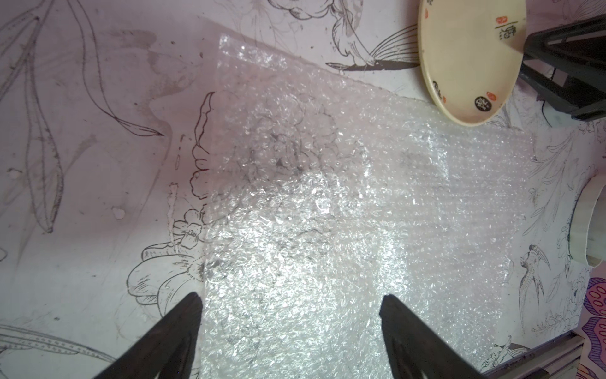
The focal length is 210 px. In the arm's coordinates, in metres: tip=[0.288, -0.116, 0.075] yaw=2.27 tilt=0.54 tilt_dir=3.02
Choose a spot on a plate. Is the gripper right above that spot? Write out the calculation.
Plate: pixel (472, 59)
Where the gripper would land: (259, 250)
Offset right in the image ≈ 0.224 m
Offset up in the image ≈ 0.158 m
Image right, in the arm's axes = (cos(yaw), sin(yaw)) = (cos(2.27), sin(2.27)) = (-0.644, 0.765)
Image up, in the arm's axes = (-sin(yaw), cos(yaw)) = (-0.765, -0.644)
Move = offset right · image right + offset up · image up = 0.224 · (-0.644, 0.765) + 0.158 · (-0.765, -0.644) = (-0.265, 0.070) m
Target = tip + move = (0.288, -0.116) + (-0.265, 0.070) = (0.023, -0.046) m
Length of the move = √((-0.265)² + 0.070²) = 0.274 m
Lined up (within 0.02 m)? 0.274 ≥ 0.02, so no
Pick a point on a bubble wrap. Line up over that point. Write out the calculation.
Bubble wrap: pixel (327, 213)
Where the gripper would land: (259, 250)
Offset right in the image ≈ 0.057 m
Offset up in the image ≈ 0.021 m
Image right, in the arm's axes = (cos(yaw), sin(yaw)) = (cos(2.27), sin(2.27)) = (-0.644, 0.765)
Image up, in the arm's axes = (-sin(yaw), cos(yaw)) = (-0.765, -0.644)
Move = offset right · image right + offset up · image up = 0.057 · (-0.644, 0.765) + 0.021 · (-0.765, -0.644) = (-0.053, 0.030) m
Target = tip + move = (0.288, -0.116) + (-0.053, 0.030) = (0.235, -0.086) m
Length of the move = √((-0.053)² + 0.030²) = 0.061 m
Lined up before the move (within 0.02 m)? 0.061 ≥ 0.02, so no
